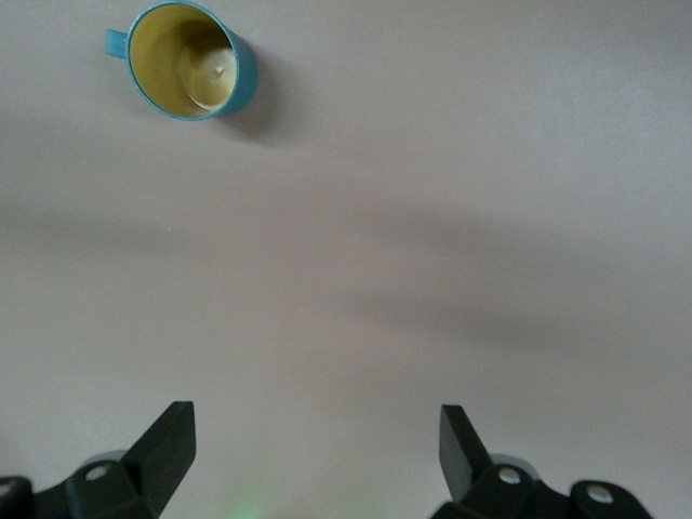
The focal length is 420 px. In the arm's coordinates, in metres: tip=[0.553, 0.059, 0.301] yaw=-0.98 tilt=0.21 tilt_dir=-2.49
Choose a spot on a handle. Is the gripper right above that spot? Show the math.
Handle: at (116, 38)
Where the gripper would land: (331, 227)
Offset right in the picture: about -0.158 m
Offset up in the picture: about 0.171 m
Picture right, in the arm's axes = (cos(yaw), sin(yaw)) = (cos(-0.98), sin(-0.98)) = (0.557, -0.830)
Picture up, in the arm's axes = (-sin(yaw), cos(yaw)) = (0.830, 0.557)
Move = offset right * picture right + offset up * picture up = -0.158 * (0.557, -0.830) + 0.171 * (0.830, 0.557) = (0.054, 0.226) m
Target = tip + move = (0.553, 0.059) + (0.054, 0.226) = (0.607, 0.285) m
Distance to move = sqrt(0.054^2 + 0.226^2) = 0.232 m
Lined up (within 0.02 m)? 0.232 >= 0.02, so no
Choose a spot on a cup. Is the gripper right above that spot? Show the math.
Cup: at (190, 65)
Where the gripper would land: (331, 227)
Offset right in the picture: about -0.130 m
Offset up in the picture: about 0.162 m
Picture right, in the arm's axes = (cos(yaw), sin(yaw)) = (cos(-0.98), sin(-0.98)) = (0.557, -0.830)
Picture up, in the arm's axes = (-sin(yaw), cos(yaw)) = (0.830, 0.557)
Move = offset right * picture right + offset up * picture up = -0.130 * (0.557, -0.830) + 0.162 * (0.830, 0.557) = (0.062, 0.198) m
Target = tip + move = (0.553, 0.059) + (0.062, 0.198) = (0.615, 0.257) m
Distance to move = sqrt(0.062^2 + 0.198^2) = 0.207 m
Lined up (within 0.02 m)? 0.207 >= 0.02, so no
